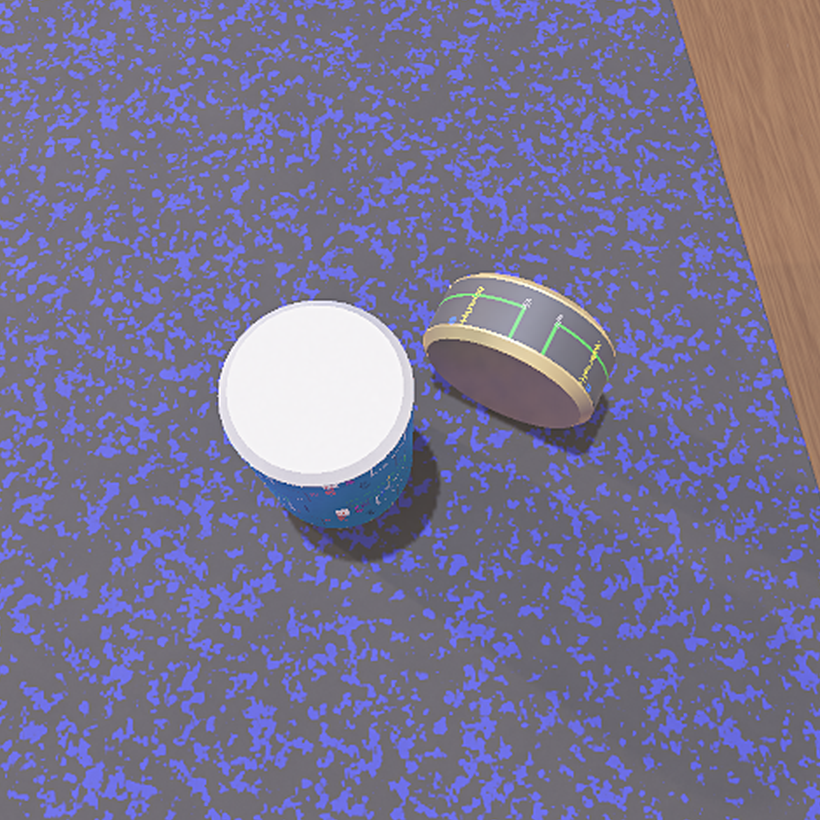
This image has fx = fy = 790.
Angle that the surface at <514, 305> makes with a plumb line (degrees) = 79
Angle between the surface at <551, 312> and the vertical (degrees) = 81
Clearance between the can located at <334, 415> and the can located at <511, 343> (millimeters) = 22
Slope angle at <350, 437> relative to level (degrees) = 0
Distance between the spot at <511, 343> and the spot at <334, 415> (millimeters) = 84
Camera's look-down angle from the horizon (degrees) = 73
